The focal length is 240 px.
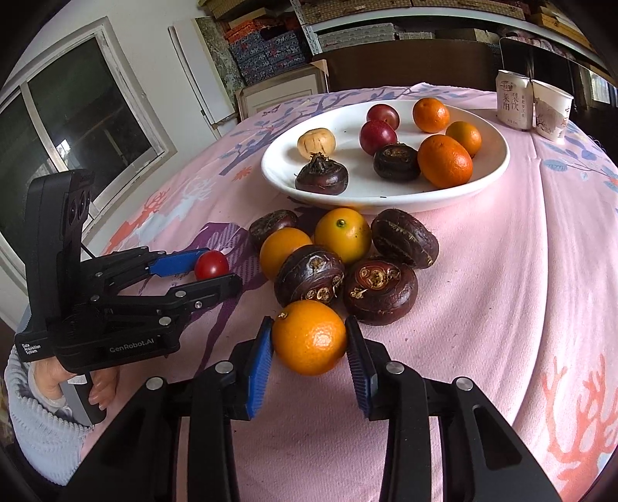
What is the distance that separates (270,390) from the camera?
11.7cm

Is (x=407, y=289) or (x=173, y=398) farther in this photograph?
(x=407, y=289)

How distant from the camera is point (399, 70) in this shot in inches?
29.89

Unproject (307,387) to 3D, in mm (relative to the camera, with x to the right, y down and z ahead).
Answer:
(-2, 65, 113)

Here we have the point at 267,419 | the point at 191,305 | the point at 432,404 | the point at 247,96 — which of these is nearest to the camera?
the point at 432,404

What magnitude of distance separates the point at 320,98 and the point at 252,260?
1.696 feet

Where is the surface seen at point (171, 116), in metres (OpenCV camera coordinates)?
(-0.801, -0.842, 0.999)

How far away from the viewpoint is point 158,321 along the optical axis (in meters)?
0.099

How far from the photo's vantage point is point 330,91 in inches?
39.22

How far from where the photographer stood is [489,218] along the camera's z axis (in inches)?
5.48

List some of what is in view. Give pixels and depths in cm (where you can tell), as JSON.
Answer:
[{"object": "drink can", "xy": [512, 99]}, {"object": "white plate", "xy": [491, 170], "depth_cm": 13.0}, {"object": "paper cup", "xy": [550, 110]}]

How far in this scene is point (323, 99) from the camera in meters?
0.485

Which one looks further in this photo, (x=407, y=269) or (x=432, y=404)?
(x=407, y=269)

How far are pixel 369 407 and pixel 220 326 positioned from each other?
0.410 ft

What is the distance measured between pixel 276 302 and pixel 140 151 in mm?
1503

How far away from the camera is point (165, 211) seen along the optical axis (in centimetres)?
33.2

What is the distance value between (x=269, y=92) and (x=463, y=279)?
1450mm

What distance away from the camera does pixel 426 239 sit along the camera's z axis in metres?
0.115
